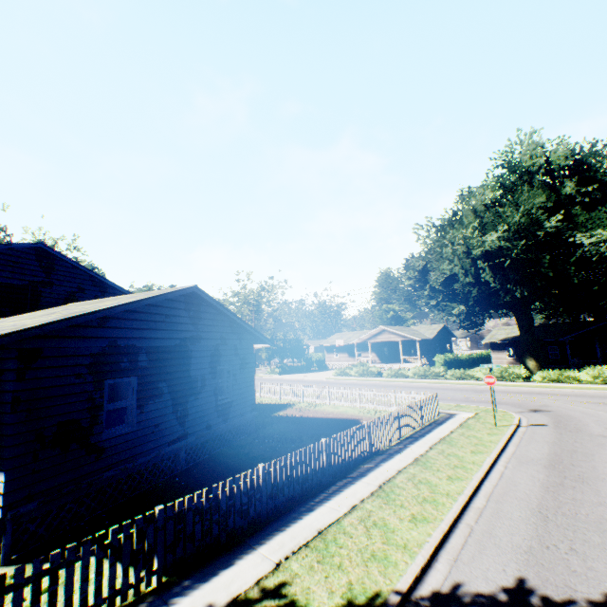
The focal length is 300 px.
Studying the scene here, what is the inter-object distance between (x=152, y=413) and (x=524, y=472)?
11867 mm

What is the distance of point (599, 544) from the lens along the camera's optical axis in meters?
5.98

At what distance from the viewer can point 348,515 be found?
23.9 ft

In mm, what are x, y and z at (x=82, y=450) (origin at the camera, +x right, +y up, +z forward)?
(-5707, -3817, 7855)

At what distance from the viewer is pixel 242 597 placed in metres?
5.00

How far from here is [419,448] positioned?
38.2ft

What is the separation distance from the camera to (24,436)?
6766mm

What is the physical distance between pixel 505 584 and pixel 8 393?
34.3 ft

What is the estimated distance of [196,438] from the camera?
11469 millimetres

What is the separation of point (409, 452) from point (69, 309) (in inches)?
509

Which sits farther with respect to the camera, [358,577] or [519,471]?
[519,471]

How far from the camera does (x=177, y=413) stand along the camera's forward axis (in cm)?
1088

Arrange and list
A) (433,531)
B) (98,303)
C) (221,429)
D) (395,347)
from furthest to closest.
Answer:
1. (395,347)
2. (221,429)
3. (98,303)
4. (433,531)

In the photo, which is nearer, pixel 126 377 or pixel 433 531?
pixel 433 531

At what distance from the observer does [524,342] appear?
3112cm

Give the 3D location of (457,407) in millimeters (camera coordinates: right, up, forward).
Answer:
(9299, -6266, 18312)

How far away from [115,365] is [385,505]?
8.34 m

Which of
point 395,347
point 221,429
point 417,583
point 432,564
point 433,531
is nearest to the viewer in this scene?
point 417,583

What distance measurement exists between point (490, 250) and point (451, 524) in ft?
82.3

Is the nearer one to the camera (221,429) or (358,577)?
(358,577)

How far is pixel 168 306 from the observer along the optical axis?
10961 millimetres

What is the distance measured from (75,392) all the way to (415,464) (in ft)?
34.0

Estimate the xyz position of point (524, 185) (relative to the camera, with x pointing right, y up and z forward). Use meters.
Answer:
(21.54, 11.53, 29.64)
